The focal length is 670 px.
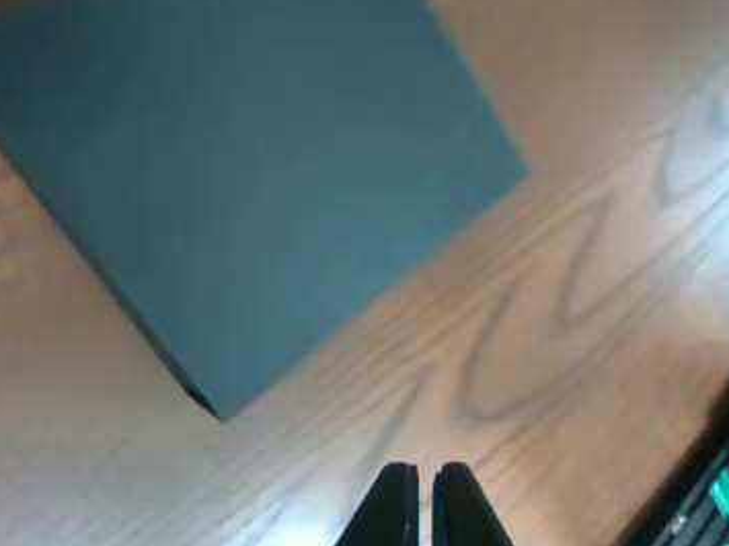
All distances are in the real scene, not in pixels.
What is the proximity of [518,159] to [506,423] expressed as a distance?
0.591 feet

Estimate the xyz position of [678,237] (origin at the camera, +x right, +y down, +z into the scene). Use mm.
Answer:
(249, -28, 507)

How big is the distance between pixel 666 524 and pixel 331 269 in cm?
33.1

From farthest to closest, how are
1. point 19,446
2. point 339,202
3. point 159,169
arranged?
1. point 19,446
2. point 339,202
3. point 159,169

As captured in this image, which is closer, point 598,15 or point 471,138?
point 471,138

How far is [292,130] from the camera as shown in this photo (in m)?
0.308

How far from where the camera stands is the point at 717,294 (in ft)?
1.703

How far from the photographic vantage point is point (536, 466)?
44.3 centimetres

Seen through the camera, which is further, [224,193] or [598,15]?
[598,15]

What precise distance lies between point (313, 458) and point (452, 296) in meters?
0.132

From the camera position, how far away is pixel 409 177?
0.331m

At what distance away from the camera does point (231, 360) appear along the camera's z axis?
29.2 centimetres

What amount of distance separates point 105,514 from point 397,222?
207 millimetres

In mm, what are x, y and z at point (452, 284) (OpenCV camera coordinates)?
(58, 7, 429)

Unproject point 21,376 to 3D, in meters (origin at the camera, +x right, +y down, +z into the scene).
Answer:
(-0.165, 0.050, 0.339)

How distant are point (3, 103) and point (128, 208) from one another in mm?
59

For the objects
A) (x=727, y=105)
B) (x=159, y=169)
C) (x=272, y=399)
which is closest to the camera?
(x=159, y=169)

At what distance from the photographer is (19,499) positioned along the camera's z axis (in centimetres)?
33.5

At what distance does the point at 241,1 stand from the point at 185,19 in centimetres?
2.7

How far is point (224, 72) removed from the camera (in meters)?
0.298

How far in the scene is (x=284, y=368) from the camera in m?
0.301

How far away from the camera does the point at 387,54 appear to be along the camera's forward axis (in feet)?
1.081

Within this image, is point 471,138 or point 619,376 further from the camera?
point 619,376
